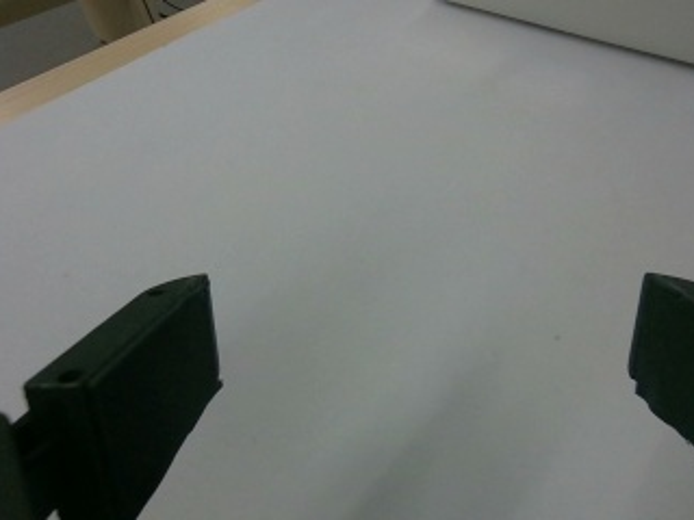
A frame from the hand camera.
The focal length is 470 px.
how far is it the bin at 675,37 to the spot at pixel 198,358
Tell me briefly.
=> Between the bin at 675,37 and the spot at pixel 198,358, the distance is 33.2 centimeters.
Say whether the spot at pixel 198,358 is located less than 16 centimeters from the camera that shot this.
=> Yes
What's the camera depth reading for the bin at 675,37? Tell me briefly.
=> In camera coordinates, the bin at 675,37 has a depth of 27.2 centimeters.
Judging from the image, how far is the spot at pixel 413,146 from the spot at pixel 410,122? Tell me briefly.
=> From the spot at pixel 413,146 to the spot at pixel 410,122 it is 2.3 centimeters.
